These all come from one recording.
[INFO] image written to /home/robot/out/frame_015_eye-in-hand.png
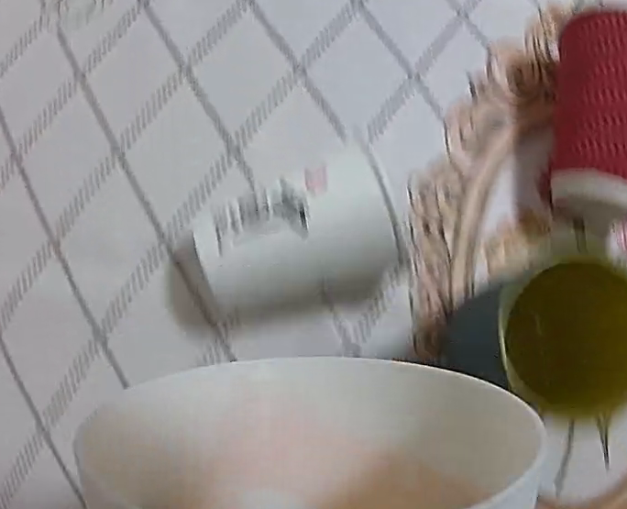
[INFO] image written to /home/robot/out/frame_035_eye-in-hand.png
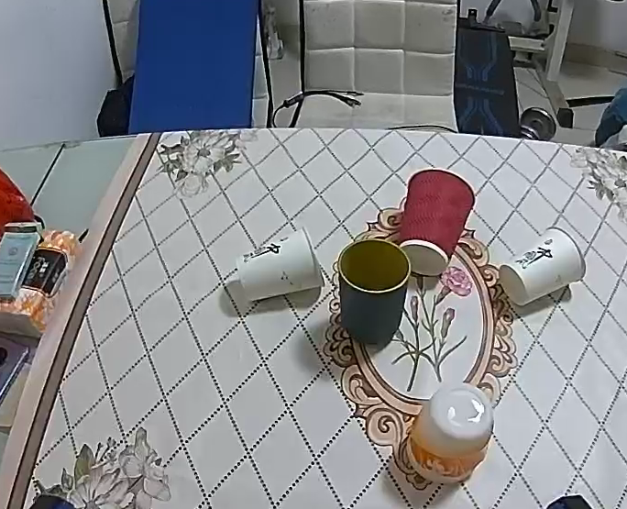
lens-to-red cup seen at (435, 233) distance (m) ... 0.634
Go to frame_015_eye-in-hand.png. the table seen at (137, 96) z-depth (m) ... 0.311
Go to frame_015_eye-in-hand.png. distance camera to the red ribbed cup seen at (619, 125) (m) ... 0.253
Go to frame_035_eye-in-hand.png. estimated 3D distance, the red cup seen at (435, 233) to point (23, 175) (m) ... 0.673
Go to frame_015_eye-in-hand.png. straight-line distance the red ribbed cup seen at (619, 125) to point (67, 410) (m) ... 0.326
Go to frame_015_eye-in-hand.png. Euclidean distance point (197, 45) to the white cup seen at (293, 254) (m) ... 0.162
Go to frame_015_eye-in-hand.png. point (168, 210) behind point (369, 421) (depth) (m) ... 0.176
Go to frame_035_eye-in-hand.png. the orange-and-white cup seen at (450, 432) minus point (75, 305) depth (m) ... -0.215
